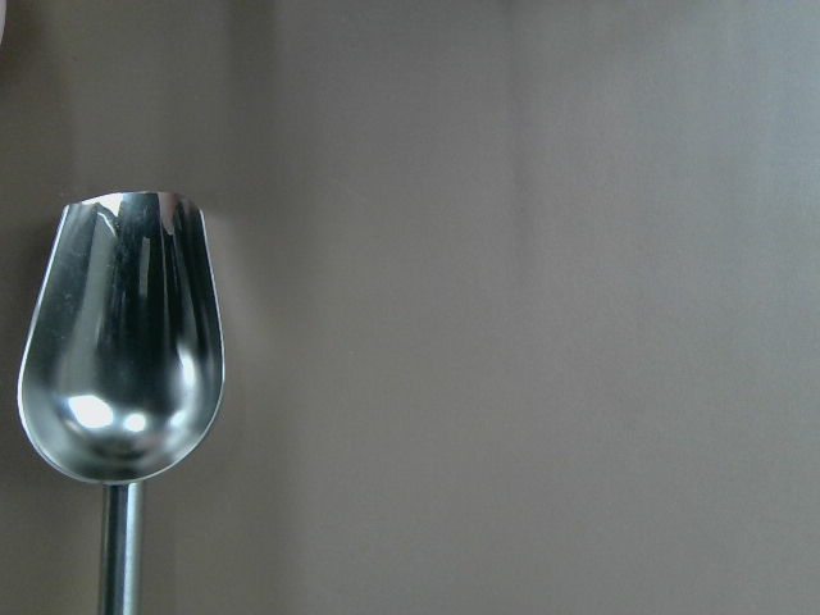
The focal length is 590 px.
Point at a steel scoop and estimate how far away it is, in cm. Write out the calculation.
Location: (122, 340)
Edge pixels: (19, 375), (212, 423)
Apparent span = sqrt((212 - 19)**2 + (423 - 375)**2) = 199 px
Physical span ~ 9.6 cm
Distance from the camera = focal length * physical span / apparent span = 590 * 9.6 / 199 = 28.5 cm
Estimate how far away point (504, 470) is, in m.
0.339
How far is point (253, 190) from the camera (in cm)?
32.4
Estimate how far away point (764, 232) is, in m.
0.342
